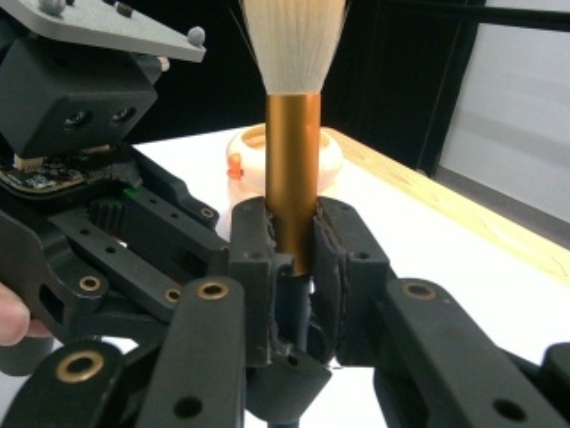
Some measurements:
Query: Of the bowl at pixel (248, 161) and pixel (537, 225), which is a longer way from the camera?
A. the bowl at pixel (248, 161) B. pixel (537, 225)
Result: B
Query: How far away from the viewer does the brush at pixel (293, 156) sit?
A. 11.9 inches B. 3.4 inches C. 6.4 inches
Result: B
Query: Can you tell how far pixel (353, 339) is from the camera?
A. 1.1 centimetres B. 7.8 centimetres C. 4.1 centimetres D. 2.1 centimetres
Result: B
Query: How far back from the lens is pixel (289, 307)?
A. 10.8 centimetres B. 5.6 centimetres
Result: A
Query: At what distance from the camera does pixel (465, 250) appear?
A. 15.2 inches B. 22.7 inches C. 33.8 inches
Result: A
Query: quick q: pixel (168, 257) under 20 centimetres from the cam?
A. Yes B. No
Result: A
